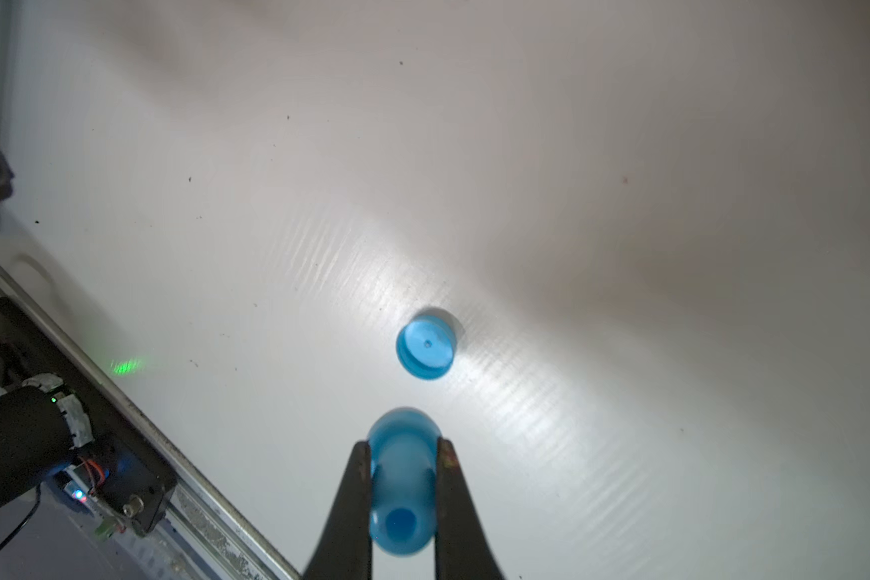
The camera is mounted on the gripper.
the cap width, estimated (cm):
2.6
the cap at (426, 350) to the blue stamp at (400, 499) straight line (cm):
7.1
the cap distance to camera (cm):
14.7
